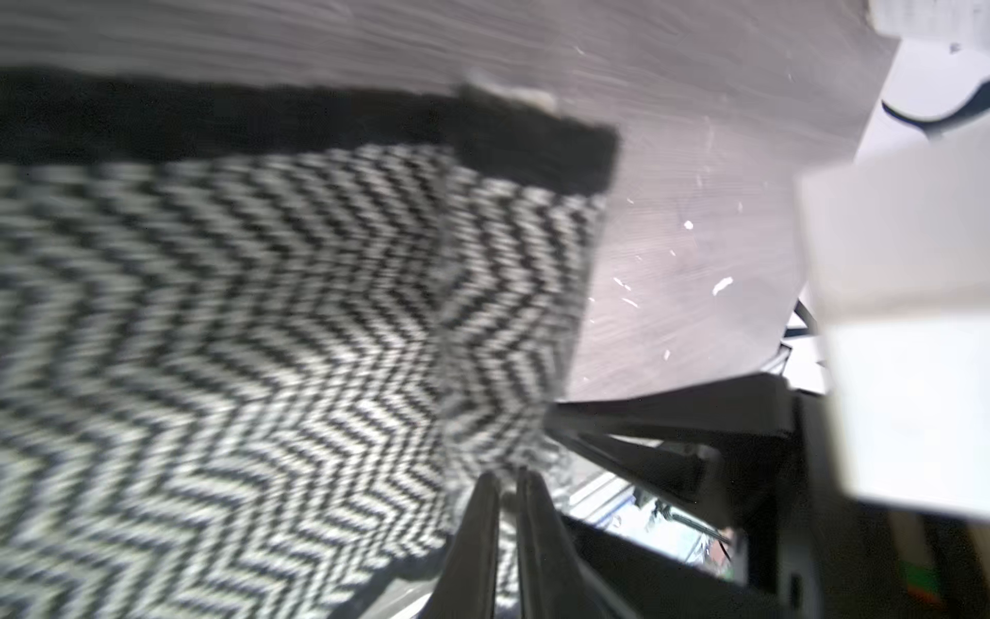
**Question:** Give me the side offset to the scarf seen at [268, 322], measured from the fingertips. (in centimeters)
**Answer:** Lining my fingers up with the scarf seen at [268, 322] takes a sideways move of 7.0 cm to the left.

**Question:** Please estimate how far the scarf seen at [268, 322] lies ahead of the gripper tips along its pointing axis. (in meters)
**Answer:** The forward distance from the fingertips along the approach axis to the scarf seen at [268, 322] is 0.028 m.

